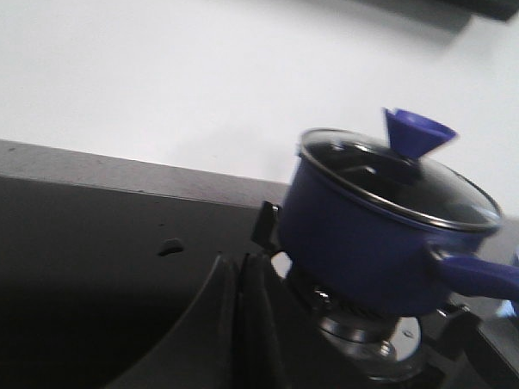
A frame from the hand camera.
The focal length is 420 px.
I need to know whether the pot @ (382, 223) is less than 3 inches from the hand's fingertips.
no
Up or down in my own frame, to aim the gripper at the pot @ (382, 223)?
down
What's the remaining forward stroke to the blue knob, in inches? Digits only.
8.0
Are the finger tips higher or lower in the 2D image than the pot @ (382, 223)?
lower
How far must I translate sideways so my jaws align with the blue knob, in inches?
5.1 to the right
